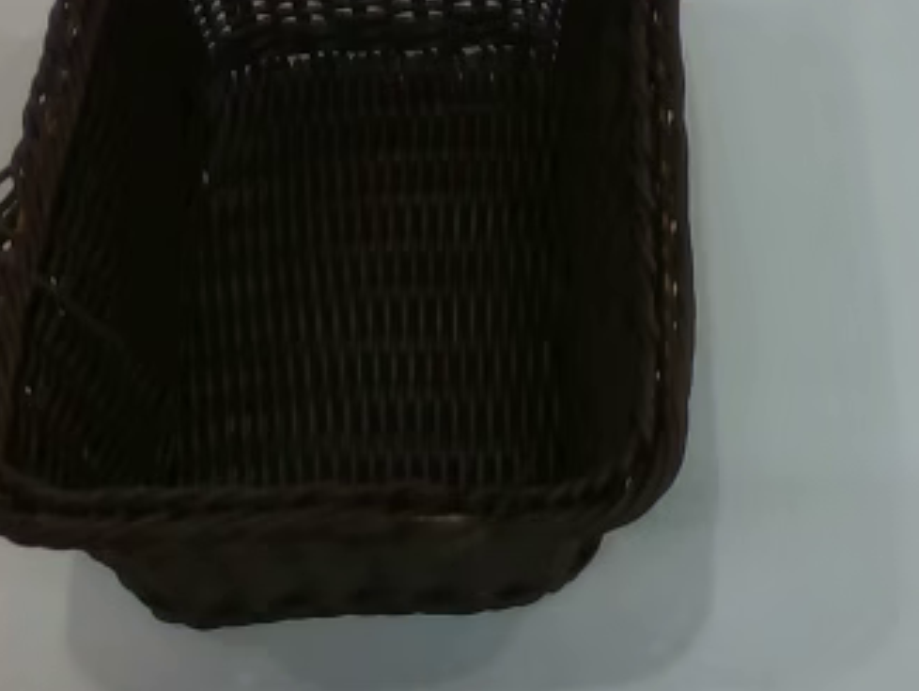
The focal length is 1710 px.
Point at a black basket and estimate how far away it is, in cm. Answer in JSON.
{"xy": [345, 221], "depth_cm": 61.1}
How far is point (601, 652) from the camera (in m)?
0.52
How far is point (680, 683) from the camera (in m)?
0.51
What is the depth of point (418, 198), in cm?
61.6
